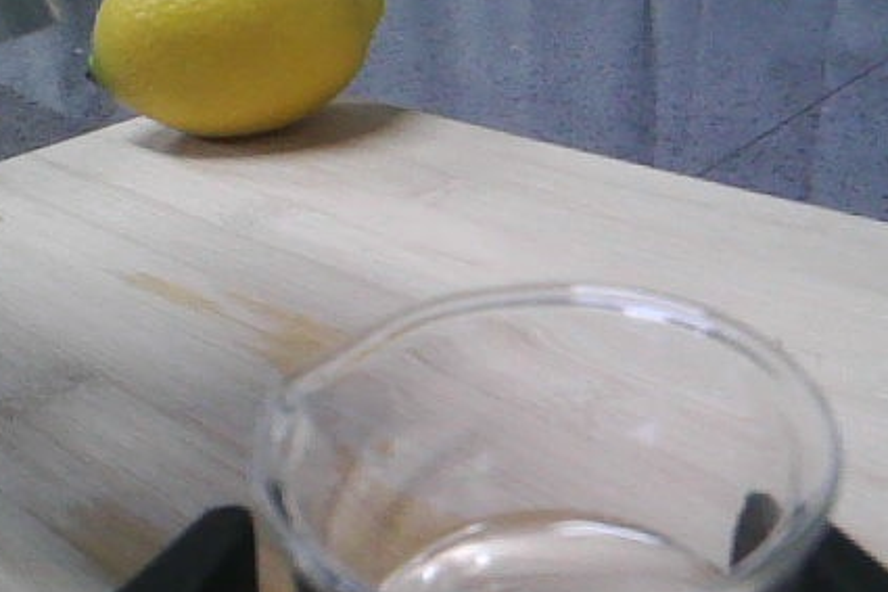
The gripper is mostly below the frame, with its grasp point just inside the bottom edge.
To face the lemon head-on, the hand should translate 7.5 centimeters to the left and 4.1 centimeters up.
The axial distance from the jaws to the lemon is 20.5 centimeters.
